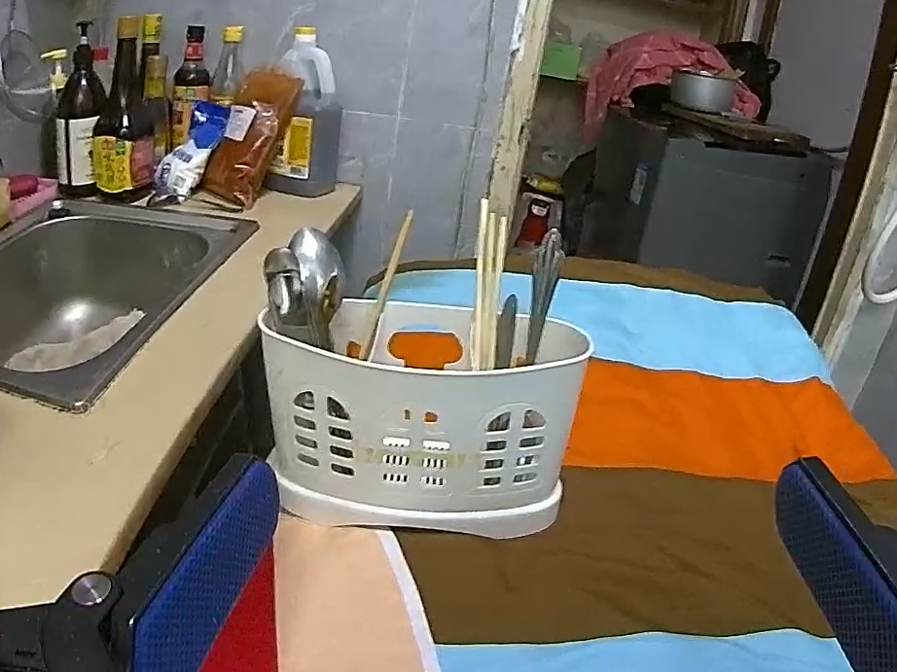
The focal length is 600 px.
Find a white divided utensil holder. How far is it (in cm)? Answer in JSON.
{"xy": [382, 441], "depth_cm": 31.1}
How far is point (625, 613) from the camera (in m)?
0.305
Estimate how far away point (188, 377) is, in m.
0.420
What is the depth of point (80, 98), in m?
0.646
